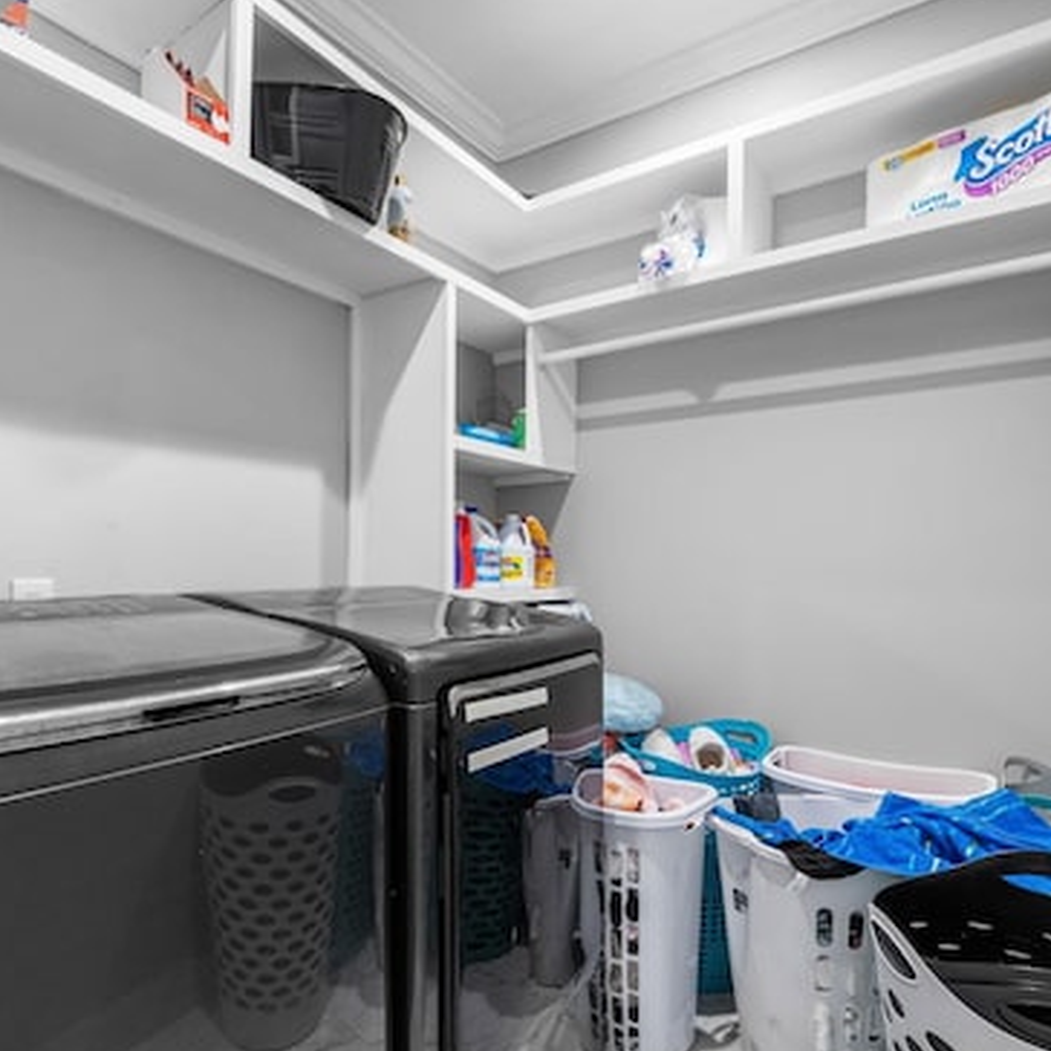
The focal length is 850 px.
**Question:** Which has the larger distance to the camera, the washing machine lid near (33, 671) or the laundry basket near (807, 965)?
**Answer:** the laundry basket

